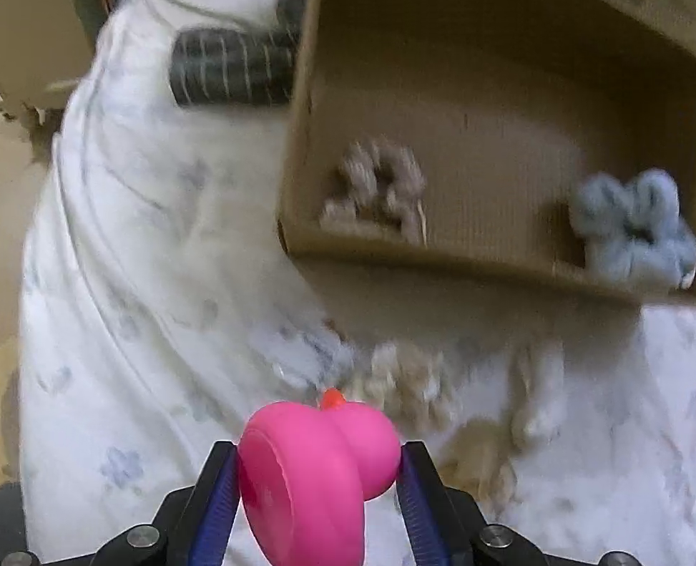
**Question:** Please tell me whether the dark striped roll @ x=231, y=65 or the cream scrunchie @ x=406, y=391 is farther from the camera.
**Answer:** The dark striped roll

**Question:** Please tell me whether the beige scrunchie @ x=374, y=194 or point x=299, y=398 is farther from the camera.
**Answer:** The beige scrunchie @ x=374, y=194

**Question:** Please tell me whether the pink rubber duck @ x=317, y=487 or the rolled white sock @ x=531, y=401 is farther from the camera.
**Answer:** The rolled white sock

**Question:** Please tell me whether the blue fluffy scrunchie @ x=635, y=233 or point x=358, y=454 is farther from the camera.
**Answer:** The blue fluffy scrunchie @ x=635, y=233

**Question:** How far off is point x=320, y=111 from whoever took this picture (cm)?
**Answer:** 27.8 cm

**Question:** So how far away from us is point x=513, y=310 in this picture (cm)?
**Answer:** 27.2 cm

